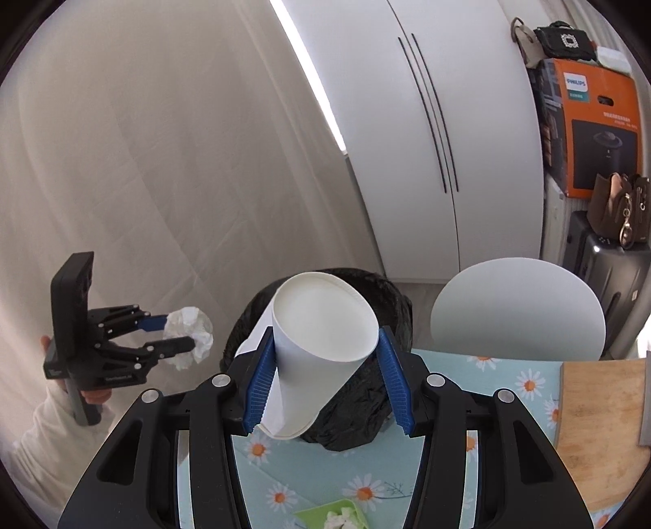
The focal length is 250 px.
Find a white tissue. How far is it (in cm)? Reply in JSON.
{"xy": [191, 322], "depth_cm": 23.0}
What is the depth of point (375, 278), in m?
0.32
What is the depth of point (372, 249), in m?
1.55
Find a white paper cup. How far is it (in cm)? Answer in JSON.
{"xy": [326, 329], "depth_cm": 10.0}
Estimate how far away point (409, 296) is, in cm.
153.4
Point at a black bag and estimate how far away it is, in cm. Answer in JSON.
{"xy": [356, 414], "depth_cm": 20.0}
